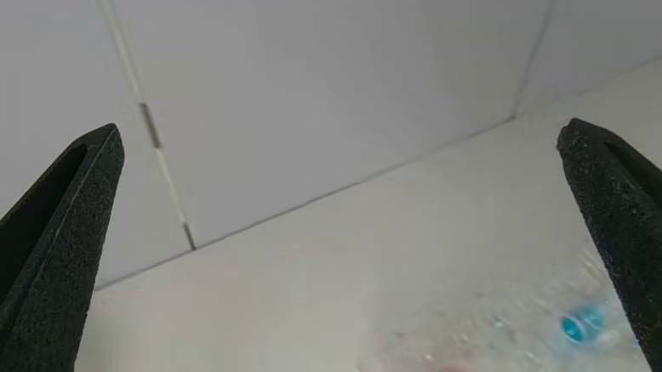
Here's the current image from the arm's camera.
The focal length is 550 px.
Q1. Say which is more distant from the camera: the point at (540, 203) or the point at (185, 21).
A1. the point at (540, 203)

Q2. Distance of the point at (447, 66) from the lens?
A2. roughly 530 millimeters

Q3. How far off is the point at (540, 203) from the point at (4, 14)?
A3. roughly 524 millimeters

Q4. Depth to the point at (377, 174), please.
A4. roughly 612 millimeters

Q5. Which has the larger distance to the camera, the point at (4, 14) or the point at (387, 366)?
A5. the point at (387, 366)

Q6. Distance from the point at (377, 174) to the point at (387, 366)?
A6. roughly 209 millimeters

Q7. What's the distance from my viewpoint to the point at (305, 193)?
A7. roughly 573 millimeters

